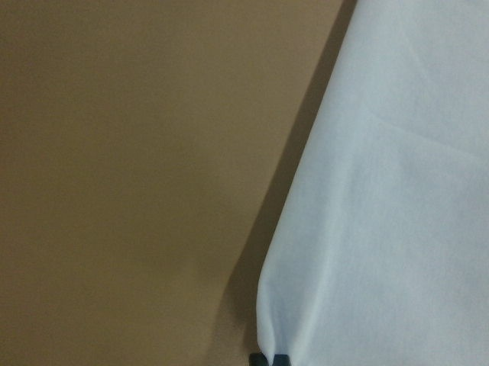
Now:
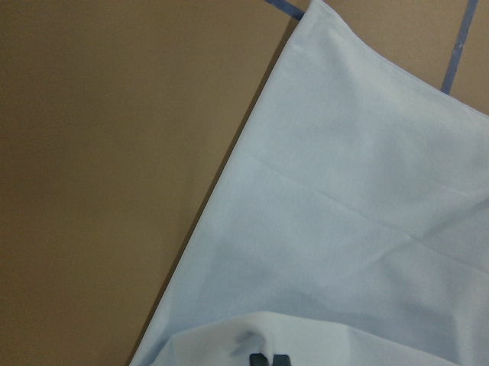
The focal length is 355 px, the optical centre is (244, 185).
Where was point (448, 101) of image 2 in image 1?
out of view
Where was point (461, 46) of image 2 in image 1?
out of view
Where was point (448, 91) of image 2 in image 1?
out of view
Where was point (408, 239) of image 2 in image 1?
out of view
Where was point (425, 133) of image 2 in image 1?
out of view
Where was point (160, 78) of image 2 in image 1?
out of view
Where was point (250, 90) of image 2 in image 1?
out of view
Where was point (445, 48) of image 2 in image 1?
out of view
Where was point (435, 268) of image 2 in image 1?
out of view
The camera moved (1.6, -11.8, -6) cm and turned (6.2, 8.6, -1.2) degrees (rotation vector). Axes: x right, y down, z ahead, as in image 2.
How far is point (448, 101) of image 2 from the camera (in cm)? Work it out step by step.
Same point in image 1: out of view, so can't triangulate
Depth by eye ≈ 32.0 cm
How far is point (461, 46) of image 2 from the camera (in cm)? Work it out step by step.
Same point in image 1: out of view, so can't triangulate
Depth by eye ≈ 33.3 cm
